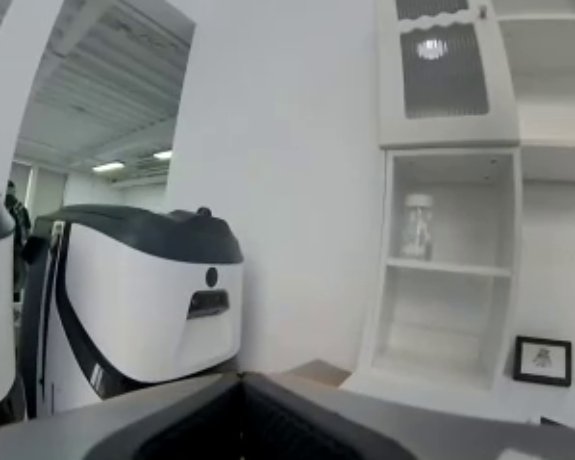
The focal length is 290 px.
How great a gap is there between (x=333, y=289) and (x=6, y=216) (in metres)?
0.882

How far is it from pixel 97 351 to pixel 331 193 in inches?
32.22

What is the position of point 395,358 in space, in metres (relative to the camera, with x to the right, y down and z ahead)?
(0.276, 0.320, 0.687)

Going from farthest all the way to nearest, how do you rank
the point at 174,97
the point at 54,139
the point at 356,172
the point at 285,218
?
the point at 54,139 > the point at 174,97 > the point at 285,218 > the point at 356,172

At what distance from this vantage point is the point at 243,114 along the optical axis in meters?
1.235

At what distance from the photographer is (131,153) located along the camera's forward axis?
15.160 ft

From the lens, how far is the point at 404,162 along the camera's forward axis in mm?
683

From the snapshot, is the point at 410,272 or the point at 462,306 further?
the point at 410,272

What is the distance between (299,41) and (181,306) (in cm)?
114.9

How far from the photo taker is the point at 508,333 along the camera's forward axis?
493 mm

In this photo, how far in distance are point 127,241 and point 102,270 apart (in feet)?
0.291

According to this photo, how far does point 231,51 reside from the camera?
1.344 metres

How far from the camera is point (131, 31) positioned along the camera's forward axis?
1.846 metres

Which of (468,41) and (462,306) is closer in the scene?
(468,41)

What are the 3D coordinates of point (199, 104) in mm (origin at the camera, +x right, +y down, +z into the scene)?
(-453, -666, 1415)

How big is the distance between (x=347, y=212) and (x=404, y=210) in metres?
0.281

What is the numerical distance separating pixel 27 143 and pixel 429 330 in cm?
596.4

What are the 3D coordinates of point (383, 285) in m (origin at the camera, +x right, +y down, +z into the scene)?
(0.212, 0.121, 0.626)

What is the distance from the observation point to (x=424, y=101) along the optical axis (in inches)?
24.27

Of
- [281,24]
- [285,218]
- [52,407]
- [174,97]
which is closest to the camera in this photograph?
[52,407]

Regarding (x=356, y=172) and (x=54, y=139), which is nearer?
(x=356, y=172)

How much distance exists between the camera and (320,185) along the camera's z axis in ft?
3.280

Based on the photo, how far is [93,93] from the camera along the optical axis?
106.62 inches
